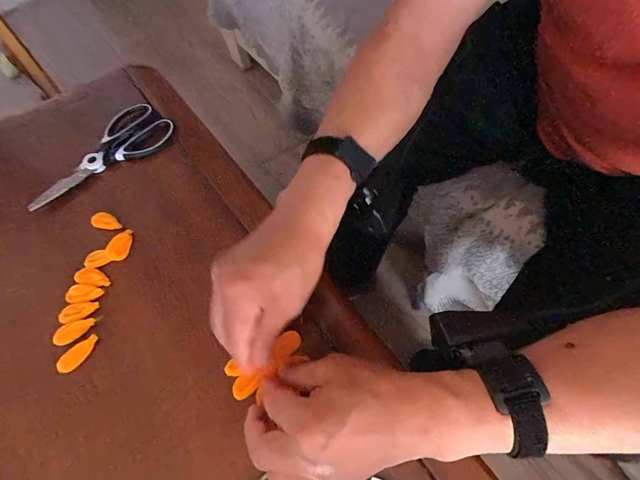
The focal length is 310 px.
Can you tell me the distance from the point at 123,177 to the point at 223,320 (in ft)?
0.997

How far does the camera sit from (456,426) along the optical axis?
0.211 m

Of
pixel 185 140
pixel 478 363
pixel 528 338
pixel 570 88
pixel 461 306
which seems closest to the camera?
pixel 478 363

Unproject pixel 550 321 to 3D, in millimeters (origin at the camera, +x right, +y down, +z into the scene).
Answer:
(289, 102, 393)

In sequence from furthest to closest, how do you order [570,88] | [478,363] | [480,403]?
1. [570,88]
2. [478,363]
3. [480,403]

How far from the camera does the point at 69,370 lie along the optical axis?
313 mm

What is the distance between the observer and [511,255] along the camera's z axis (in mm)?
500

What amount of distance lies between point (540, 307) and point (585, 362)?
0.728ft

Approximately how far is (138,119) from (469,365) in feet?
1.602

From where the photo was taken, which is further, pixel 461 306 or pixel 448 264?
pixel 461 306

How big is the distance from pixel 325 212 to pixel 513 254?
0.380 meters

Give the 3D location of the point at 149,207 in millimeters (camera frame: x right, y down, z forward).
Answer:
(-243, -47, 446)

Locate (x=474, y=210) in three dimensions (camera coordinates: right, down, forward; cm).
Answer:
(25.5, -4.9, 51.8)

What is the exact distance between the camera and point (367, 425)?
213 mm

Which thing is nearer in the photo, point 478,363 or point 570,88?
point 478,363

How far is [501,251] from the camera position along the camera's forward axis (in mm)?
508

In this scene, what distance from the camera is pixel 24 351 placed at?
1.625ft

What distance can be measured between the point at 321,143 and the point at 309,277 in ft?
0.411

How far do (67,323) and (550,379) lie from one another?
433 mm

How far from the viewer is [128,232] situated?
1.221 feet

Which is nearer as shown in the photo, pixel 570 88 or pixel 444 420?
pixel 444 420

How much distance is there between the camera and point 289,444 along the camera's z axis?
0.224m

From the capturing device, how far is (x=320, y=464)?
210 mm
